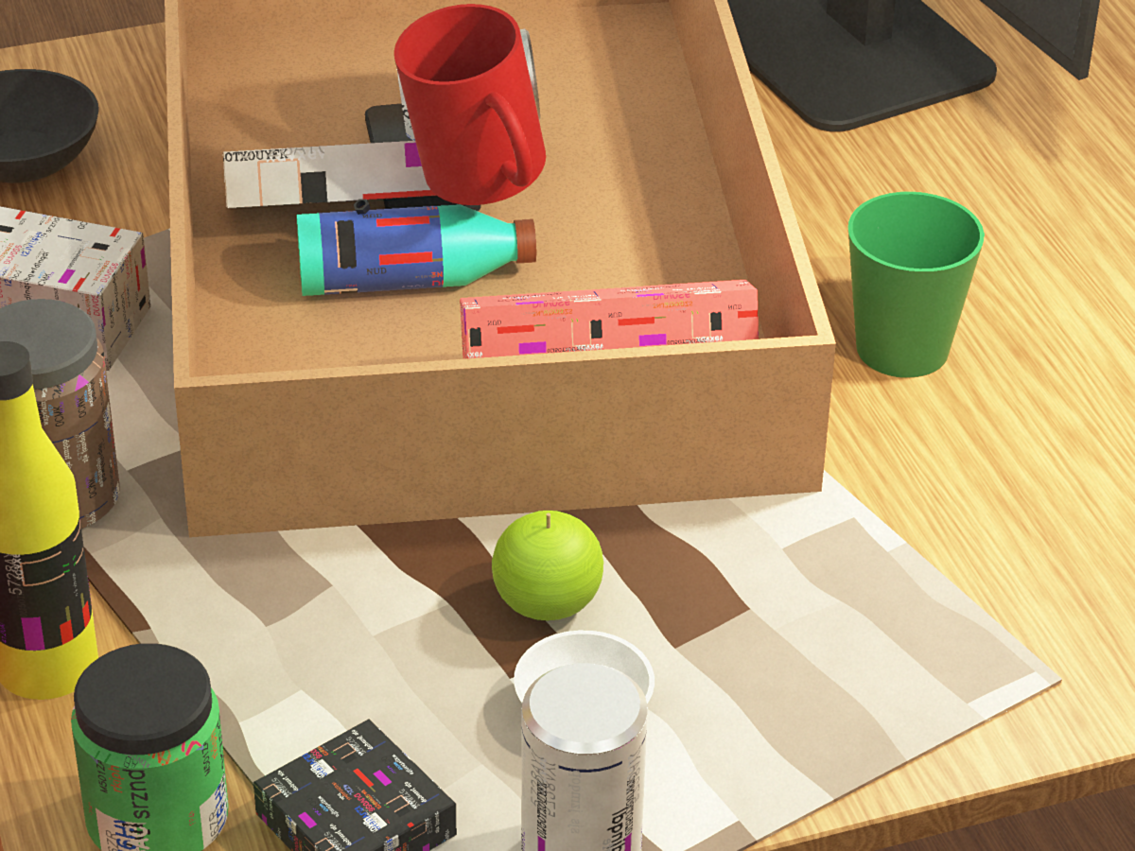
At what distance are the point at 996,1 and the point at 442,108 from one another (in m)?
0.425

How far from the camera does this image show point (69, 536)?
1.569 metres

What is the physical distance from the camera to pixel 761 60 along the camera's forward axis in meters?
2.151

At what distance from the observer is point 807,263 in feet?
5.778

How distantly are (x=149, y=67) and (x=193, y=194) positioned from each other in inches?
7.23

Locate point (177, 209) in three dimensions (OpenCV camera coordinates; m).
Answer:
(-0.251, -0.139, 1.797)

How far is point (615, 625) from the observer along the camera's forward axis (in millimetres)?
1680

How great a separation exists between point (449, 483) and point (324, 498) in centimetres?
7.8

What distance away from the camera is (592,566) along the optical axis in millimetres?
1654

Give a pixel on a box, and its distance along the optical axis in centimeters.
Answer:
(323, 174), 191.5 centimeters

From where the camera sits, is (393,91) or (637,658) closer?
(637,658)

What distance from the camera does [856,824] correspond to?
1565mm

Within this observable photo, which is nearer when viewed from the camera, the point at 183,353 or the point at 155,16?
the point at 183,353

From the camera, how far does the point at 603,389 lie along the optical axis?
1700mm

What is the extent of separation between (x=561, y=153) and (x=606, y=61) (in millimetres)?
130

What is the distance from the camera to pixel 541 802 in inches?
58.03

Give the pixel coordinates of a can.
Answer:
(583, 760)

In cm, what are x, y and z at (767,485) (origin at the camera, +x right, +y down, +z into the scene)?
(12.7, 3.8, 176.7)

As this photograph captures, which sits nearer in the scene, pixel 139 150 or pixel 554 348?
pixel 554 348
